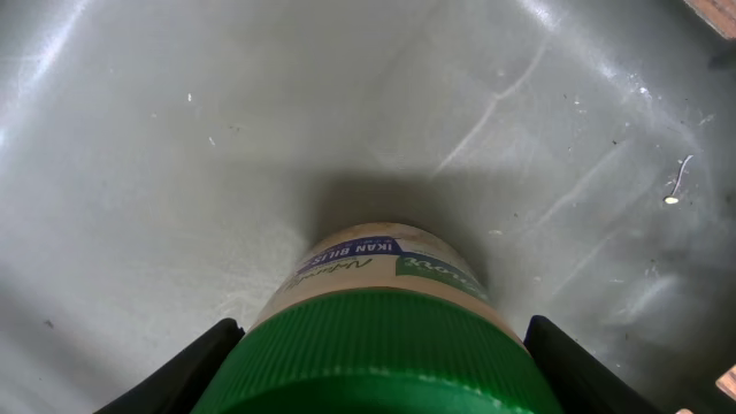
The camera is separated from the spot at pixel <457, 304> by 6.9 cm.
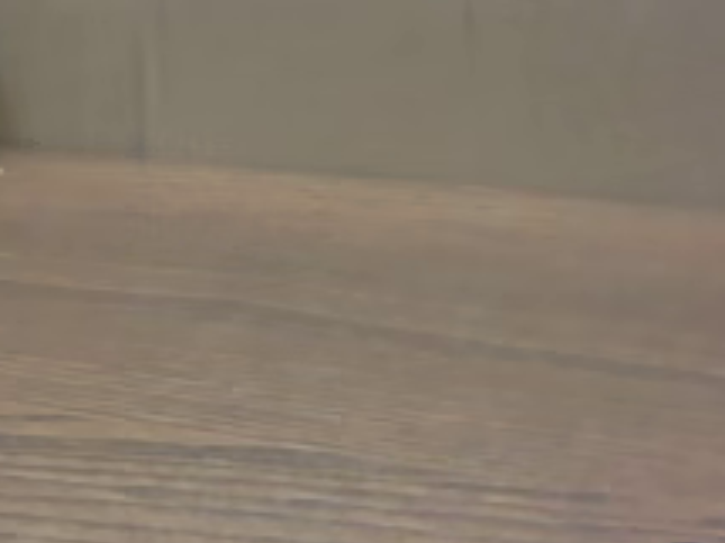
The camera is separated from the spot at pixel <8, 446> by 39.6 cm.
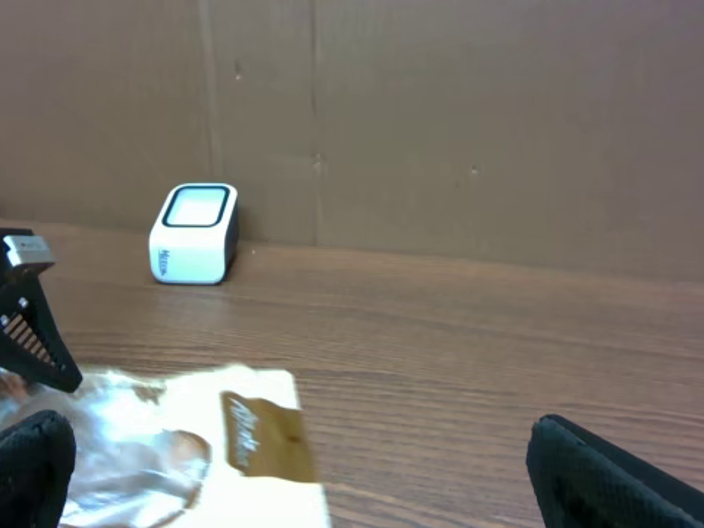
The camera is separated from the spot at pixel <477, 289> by 55.0 cm.
